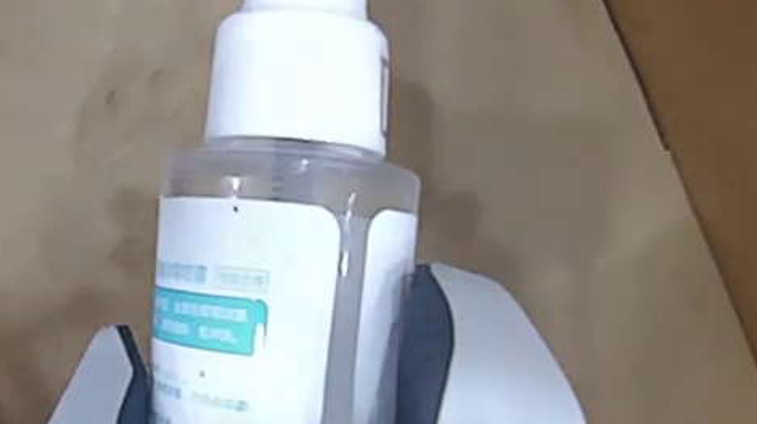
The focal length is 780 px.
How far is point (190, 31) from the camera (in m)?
0.190
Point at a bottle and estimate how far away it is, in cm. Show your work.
Pixel: (291, 217)
Endpoints: (154, 315), (396, 334)
Size in the image = √((396 − 154)² + (334 − 315)²) = 243 px
Actual size ≈ 3.2 cm
Distance = focal length × actual size ÷ size in the image = 780 × 3.2 ÷ 243 = 10.3 cm
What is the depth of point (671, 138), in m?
0.195
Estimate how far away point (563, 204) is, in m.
0.207
